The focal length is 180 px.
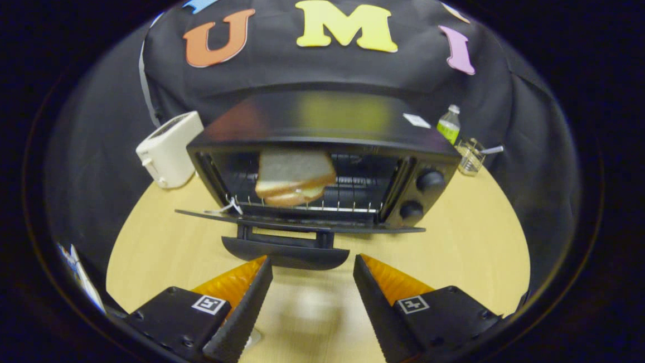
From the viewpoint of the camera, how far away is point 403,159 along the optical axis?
0.558ft

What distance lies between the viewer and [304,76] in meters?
0.50

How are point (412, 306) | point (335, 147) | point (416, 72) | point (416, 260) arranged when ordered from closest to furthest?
point (412, 306)
point (335, 147)
point (416, 260)
point (416, 72)

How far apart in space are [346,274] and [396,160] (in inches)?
7.54

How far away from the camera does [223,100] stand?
1.724ft

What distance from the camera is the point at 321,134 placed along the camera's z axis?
169mm

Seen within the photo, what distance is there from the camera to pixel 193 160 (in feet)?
0.60

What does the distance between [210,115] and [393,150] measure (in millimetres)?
696

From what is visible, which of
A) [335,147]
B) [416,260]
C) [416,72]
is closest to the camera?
[335,147]

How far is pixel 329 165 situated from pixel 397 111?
0.16 m

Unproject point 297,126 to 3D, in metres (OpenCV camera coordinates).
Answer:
(-0.026, -0.066, 0.180)

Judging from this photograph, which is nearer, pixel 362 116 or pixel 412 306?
pixel 412 306

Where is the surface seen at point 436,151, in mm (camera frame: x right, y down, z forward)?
(119, -36, 156)

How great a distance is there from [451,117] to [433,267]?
38.4cm

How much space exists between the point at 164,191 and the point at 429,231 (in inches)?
25.43

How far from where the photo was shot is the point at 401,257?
24.4cm

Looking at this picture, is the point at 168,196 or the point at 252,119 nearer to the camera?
the point at 252,119

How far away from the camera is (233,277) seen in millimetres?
94

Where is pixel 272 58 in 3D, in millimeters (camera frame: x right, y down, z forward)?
(-159, -481, 444)

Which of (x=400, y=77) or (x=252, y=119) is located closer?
(x=252, y=119)

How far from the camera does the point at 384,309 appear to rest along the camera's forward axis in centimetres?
6.5

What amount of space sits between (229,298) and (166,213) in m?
0.39

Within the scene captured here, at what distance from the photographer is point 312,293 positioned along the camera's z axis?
0.665 feet
